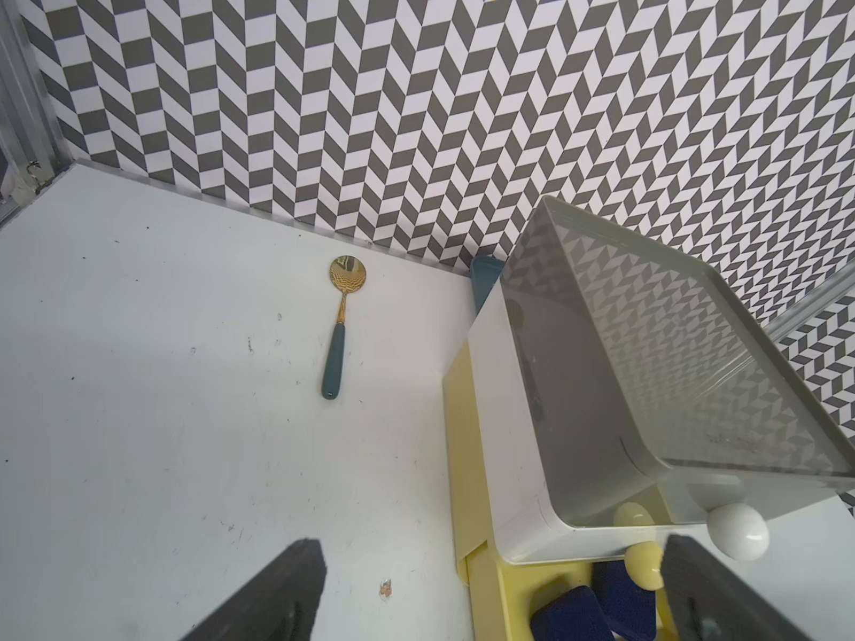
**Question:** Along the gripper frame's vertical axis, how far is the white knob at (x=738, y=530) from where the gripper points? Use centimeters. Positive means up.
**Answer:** -8.6

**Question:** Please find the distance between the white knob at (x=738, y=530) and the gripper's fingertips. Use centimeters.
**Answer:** 18.0

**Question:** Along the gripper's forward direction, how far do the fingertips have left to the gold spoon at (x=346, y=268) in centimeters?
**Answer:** 36.6

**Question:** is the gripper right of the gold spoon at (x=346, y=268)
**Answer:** yes

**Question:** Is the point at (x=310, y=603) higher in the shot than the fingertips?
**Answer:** no

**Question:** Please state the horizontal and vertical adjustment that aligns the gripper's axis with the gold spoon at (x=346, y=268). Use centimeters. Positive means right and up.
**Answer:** [-15.8, -3.4]

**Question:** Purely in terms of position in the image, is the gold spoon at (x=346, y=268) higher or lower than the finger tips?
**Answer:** higher

